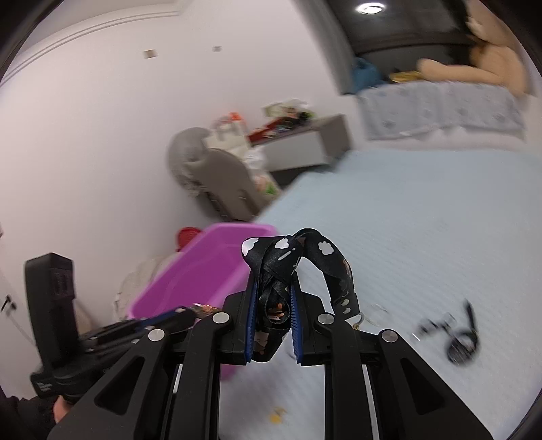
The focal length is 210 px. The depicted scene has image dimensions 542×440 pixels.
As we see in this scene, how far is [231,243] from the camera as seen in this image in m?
0.600

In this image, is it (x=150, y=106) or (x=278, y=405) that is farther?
(x=150, y=106)

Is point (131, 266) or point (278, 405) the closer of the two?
point (278, 405)

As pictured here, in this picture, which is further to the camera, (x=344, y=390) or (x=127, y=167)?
(x=127, y=167)

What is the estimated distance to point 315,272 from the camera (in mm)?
550

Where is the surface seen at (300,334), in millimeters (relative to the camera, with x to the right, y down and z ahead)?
(11, 41, 75)

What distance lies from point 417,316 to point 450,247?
0.229 m

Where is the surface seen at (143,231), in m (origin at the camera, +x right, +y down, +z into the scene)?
(-0.893, -0.002, 1.249)

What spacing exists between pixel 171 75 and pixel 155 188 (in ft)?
3.147

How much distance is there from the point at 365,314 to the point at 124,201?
1451 millimetres

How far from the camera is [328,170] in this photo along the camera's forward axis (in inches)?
43.30

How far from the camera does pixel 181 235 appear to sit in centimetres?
132.3

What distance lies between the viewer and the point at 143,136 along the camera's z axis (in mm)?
1157

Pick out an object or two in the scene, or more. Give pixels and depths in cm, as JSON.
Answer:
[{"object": "black patterned lanyard", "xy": [288, 257], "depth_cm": 11.2}]

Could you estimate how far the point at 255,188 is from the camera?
3.397 ft

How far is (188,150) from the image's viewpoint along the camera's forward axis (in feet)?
3.896

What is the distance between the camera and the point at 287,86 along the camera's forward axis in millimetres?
1208

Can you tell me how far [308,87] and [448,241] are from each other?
125.4cm
